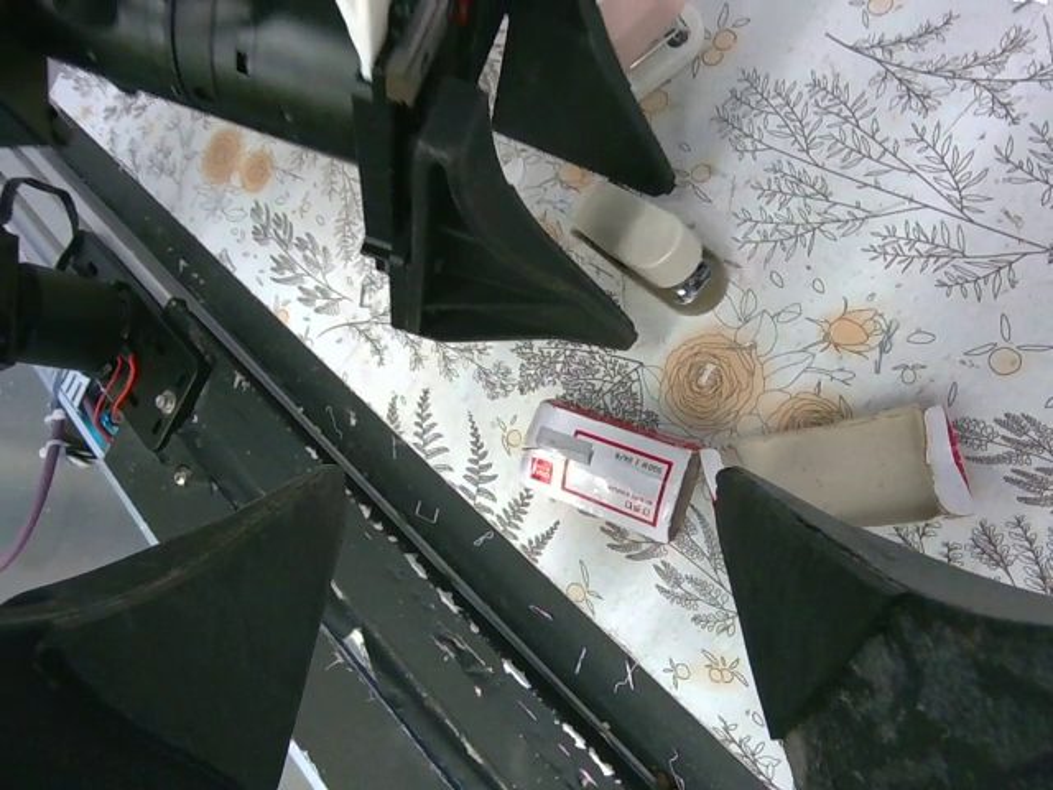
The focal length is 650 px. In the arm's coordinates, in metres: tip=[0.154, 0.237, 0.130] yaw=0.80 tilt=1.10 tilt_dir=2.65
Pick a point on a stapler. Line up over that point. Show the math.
Stapler: pixel (645, 30)
Where the gripper would land: (667, 490)
Gap right in the image ≈ 0.004 m
Gap up in the image ≈ 0.180 m
Image right, in the arm's axes = (cos(yaw), sin(yaw)) = (cos(0.80), sin(0.80)) = (0.697, 0.717)
Image up, in the arm's axes = (-sin(yaw), cos(yaw)) = (-0.717, 0.697)
Move = gap right × image right + gap up × image up = 0.004 × (0.697, 0.717) + 0.180 × (-0.717, 0.697) = (-0.126, 0.128) m
New position = tip + move = (0.154, 0.237) + (-0.126, 0.128) = (0.028, 0.365) m
Length of the move = √((-0.126)² + 0.128²) = 0.180 m
Lined up before moving (within 0.02 m)? 0.180 ≥ 0.02, so no
